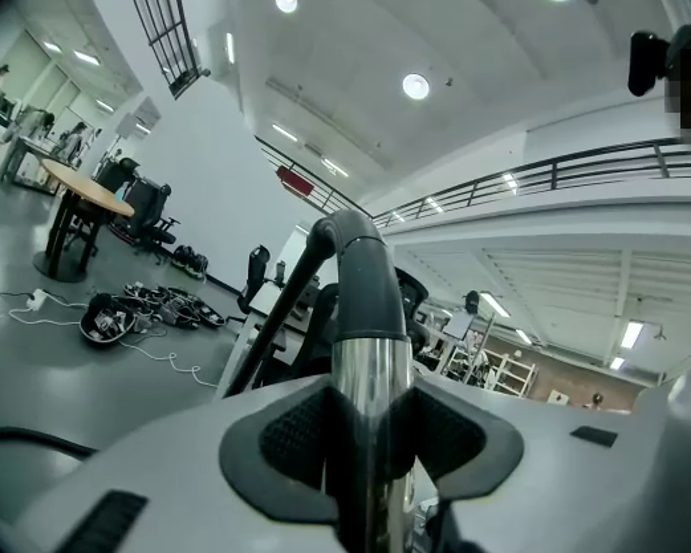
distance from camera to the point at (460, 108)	2852 millimeters
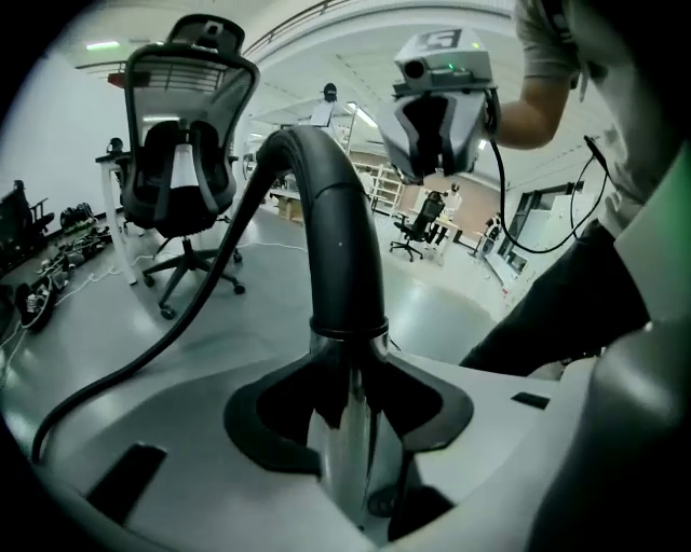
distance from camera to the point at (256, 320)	699 millimeters
